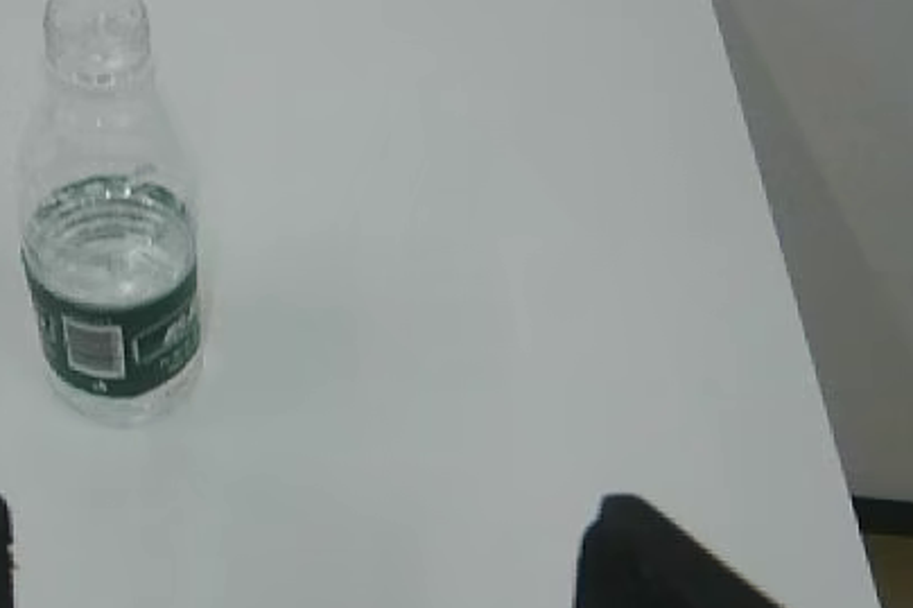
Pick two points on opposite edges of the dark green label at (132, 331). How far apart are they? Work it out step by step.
Real size ≈ 5.7 cm
Opposite edges: (39, 327), (199, 334)
Apparent size = √((199 − 39)² + (334 − 327)²) = 160 px
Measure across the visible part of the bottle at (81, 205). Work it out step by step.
Real size ≈ 5.6 cm
Opposite edges: (19, 209), (192, 200)
Apparent size = √((192 − 19)² + (209 − 200)²) = 173 px
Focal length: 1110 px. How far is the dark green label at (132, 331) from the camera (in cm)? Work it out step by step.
Depth = focal length × real size / apparent size = 1110 × 5.7 / 160 = 39.5 cm
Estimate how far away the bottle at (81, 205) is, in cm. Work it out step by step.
Depth = focal length × real size / apparent size = 1110 × 5.6 / 173 = 35.9 cm
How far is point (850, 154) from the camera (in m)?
0.82
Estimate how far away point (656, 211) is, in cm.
53.1
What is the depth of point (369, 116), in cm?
55.6
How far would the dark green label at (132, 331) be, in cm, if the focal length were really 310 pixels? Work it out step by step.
Depth = focal length × real size / apparent size = 310 × 5.7 / 160 = 11.0 cm
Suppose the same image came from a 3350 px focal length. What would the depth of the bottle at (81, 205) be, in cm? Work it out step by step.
Depth = focal length × real size / apparent size = 3350 × 5.6 / 173 = 108.4 cm
